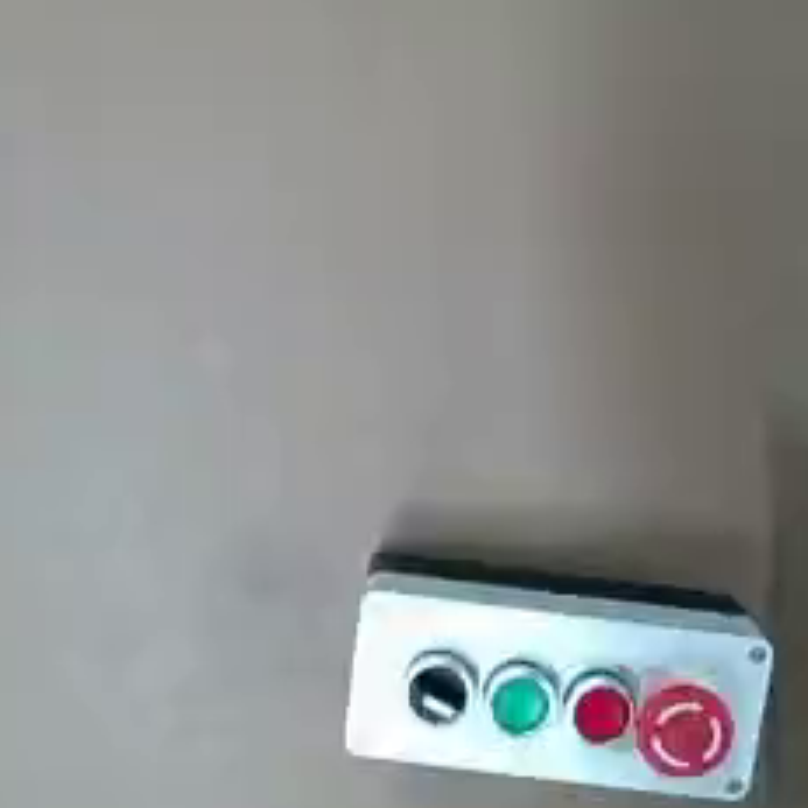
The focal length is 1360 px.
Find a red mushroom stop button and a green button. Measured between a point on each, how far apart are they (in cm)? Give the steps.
Red mushroom stop button: at (683, 725), depth ≈ 54.0 cm
Green button: at (519, 694), depth ≈ 54.7 cm
Gap in the image plane ≈ 6.6 cm
Depth gap = 54.7 − 54.0 = 0.7 cm
Straight-line distance = √(gap in the image plane² + depth gap²) = √(6.6² + 0.7²) = 6.6 cm
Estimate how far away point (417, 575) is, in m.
0.578
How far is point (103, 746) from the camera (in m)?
0.629
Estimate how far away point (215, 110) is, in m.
0.585
